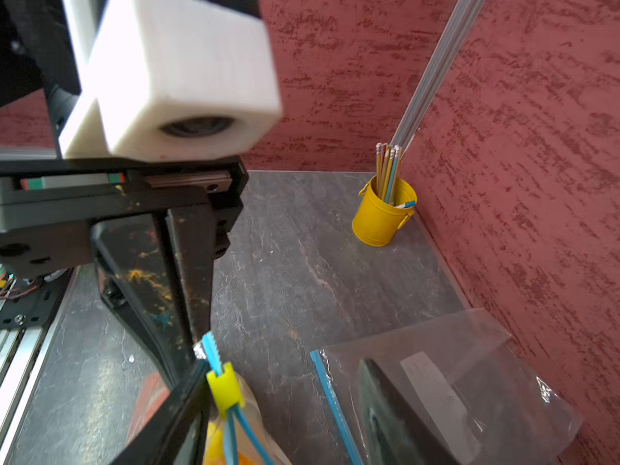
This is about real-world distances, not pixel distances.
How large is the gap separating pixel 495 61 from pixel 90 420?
2.714 ft

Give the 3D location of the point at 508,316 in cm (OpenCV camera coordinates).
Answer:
(34.7, 13.7, 50.1)

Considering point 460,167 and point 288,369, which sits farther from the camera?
point 460,167

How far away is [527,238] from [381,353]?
11.67 inches

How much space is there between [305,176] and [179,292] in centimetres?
61.2

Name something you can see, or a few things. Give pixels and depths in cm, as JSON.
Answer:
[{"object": "spare bag", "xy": [440, 383], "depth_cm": 44.7}]

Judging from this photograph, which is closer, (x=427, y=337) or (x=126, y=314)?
(x=126, y=314)

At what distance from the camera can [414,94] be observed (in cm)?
66.3

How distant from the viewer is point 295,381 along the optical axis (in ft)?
1.301

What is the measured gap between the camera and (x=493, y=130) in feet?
1.686

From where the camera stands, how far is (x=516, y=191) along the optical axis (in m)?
0.479

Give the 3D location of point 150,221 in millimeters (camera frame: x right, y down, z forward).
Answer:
(-62, -4, 95)

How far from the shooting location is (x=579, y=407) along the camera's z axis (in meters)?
0.412

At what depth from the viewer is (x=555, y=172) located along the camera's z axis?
1.393 ft

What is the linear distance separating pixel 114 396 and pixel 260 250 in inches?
11.95

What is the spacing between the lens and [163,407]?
7.2 cm

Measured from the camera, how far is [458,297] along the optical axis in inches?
22.04

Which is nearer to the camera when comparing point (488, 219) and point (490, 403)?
point (490, 403)
